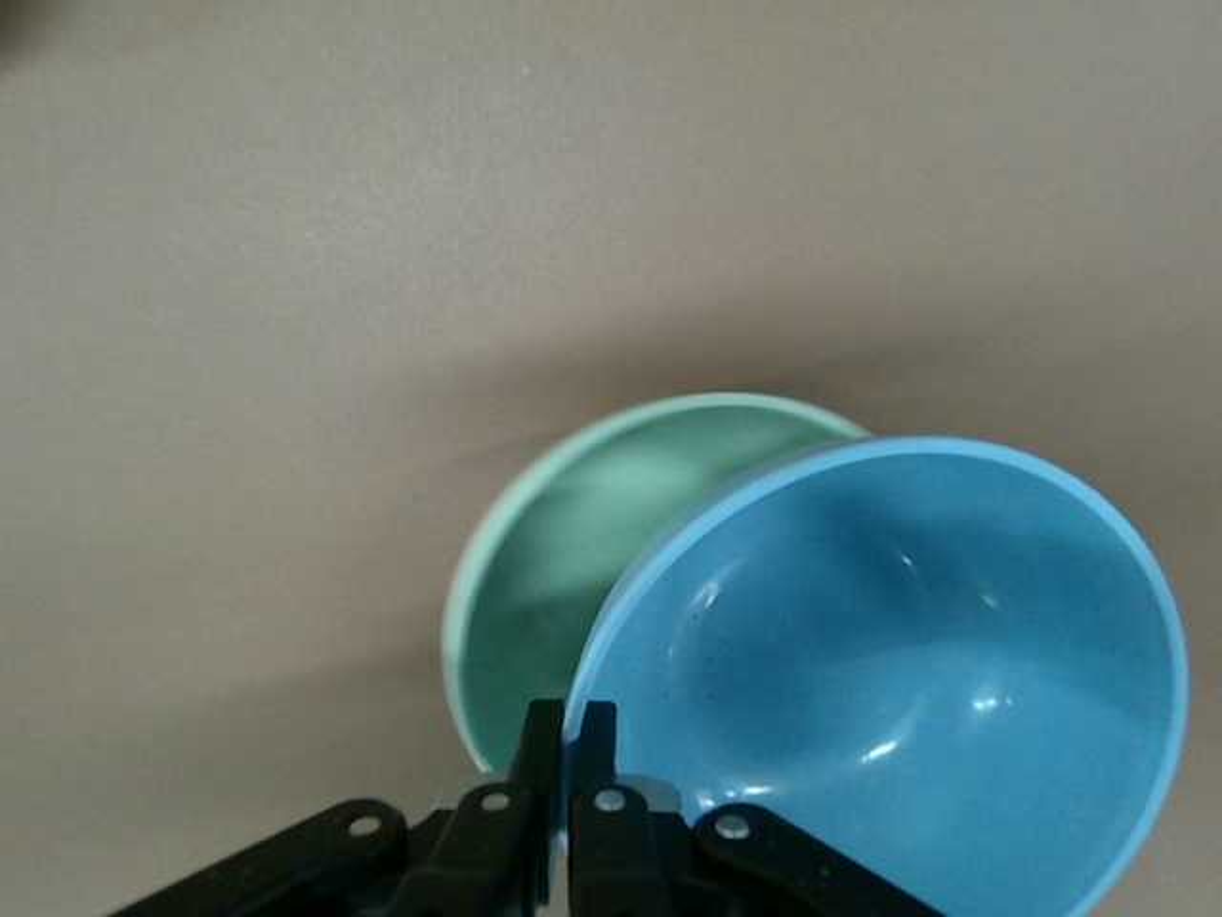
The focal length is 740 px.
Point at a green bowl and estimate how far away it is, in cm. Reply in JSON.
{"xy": [541, 564], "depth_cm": 22.4}
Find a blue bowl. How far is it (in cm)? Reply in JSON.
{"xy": [905, 644], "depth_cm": 18.1}
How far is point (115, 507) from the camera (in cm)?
23.0
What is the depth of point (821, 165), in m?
0.22
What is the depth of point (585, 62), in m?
0.21
